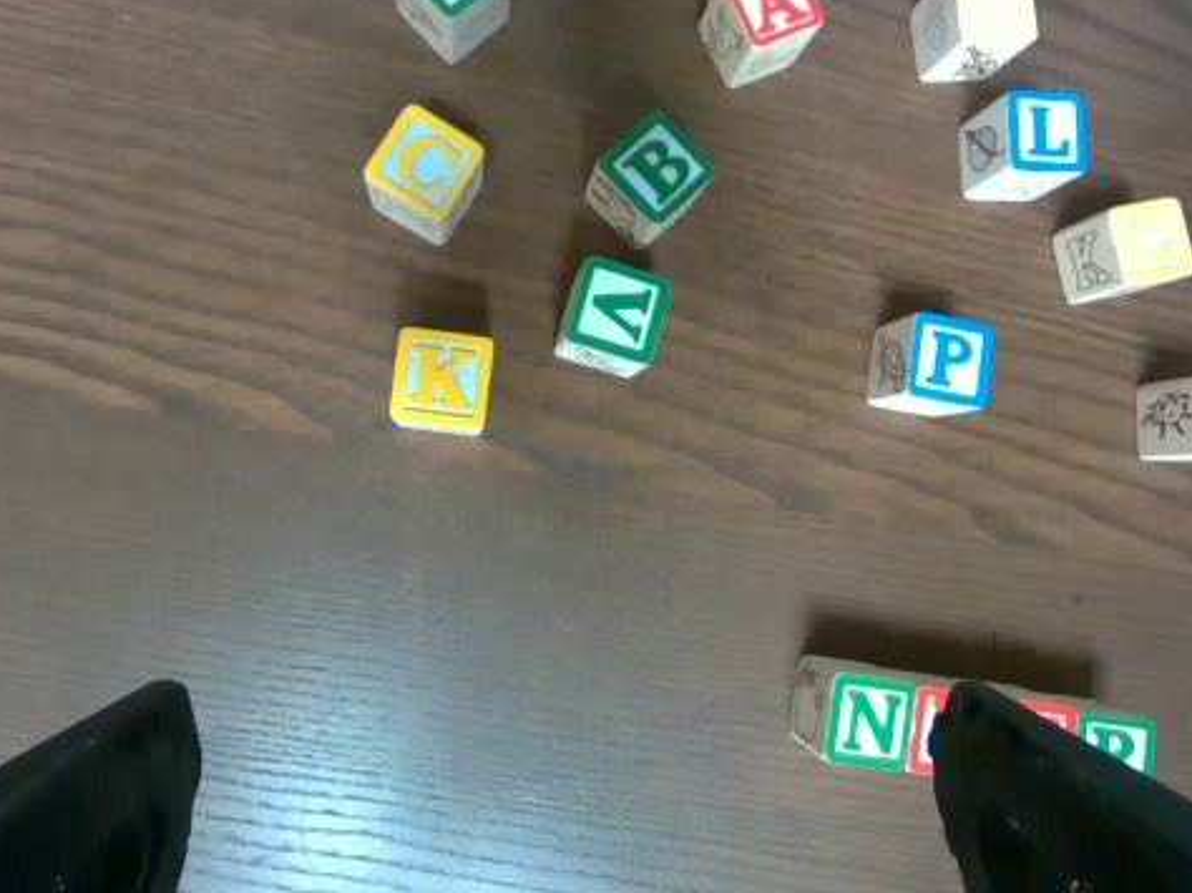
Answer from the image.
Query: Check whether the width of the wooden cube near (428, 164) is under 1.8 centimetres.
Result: Nope
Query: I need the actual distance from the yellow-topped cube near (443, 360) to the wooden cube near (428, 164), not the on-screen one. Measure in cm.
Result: 6.5 centimetres
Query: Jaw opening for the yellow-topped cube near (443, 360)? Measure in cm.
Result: 2.9 centimetres
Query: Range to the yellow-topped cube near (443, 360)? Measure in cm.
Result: 26.1 centimetres
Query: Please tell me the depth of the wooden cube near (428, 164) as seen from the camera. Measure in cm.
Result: 26.5 centimetres
